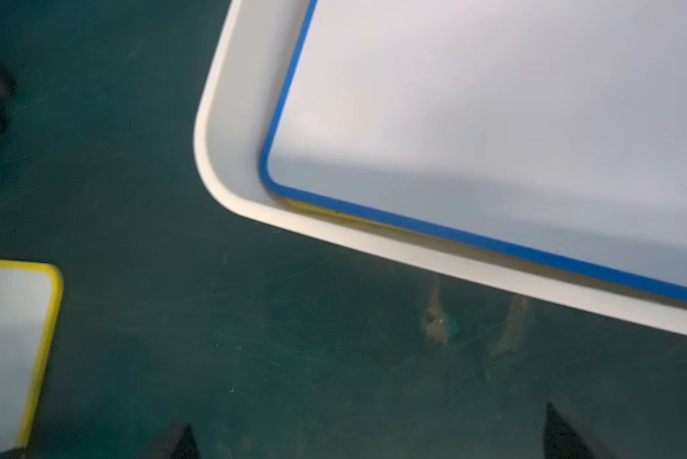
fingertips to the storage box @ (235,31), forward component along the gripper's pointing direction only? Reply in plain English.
Still 9.0 inches.
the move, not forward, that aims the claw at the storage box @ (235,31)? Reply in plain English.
Move 3.1 inches left and 2.1 inches up.
